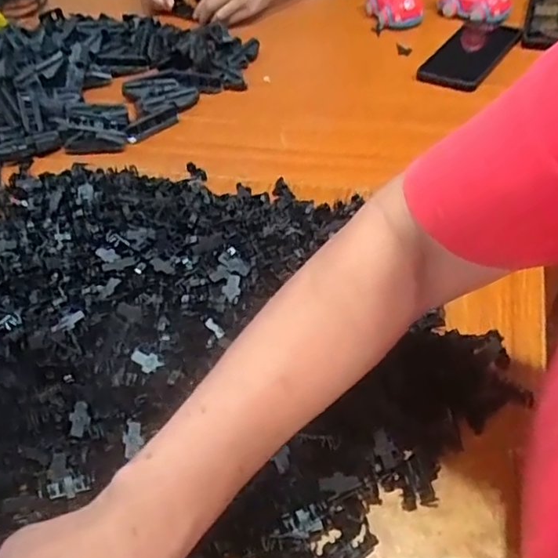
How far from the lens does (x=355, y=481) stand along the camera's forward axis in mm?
388

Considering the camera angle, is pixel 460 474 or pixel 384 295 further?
pixel 460 474

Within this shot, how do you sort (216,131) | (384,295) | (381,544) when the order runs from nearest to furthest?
(384,295), (381,544), (216,131)

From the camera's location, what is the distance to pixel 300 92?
0.80 metres

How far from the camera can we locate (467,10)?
2.878 feet

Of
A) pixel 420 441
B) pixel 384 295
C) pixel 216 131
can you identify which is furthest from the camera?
pixel 216 131

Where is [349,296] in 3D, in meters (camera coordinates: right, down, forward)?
(0.039, 0.010, 0.329)

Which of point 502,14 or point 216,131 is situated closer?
point 216,131

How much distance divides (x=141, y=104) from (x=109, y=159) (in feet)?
0.32

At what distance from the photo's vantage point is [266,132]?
718 millimetres

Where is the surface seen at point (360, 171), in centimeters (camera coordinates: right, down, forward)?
(8.8, -11.7, 64.9)

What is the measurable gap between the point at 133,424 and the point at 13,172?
16.22 inches

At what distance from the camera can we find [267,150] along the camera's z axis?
0.69m

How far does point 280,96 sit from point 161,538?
62.9 centimetres

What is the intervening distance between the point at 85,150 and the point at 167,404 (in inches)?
16.58

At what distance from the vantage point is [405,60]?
2.680 feet

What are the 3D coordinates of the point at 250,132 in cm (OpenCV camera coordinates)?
(-3.5, -17.5, 71.4)

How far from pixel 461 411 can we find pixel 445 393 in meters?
0.02

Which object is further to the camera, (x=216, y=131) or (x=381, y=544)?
(x=216, y=131)

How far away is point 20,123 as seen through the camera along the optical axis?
723 millimetres

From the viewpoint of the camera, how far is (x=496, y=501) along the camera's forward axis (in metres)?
0.39

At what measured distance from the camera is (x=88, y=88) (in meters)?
0.81

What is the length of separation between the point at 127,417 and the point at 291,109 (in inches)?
19.37
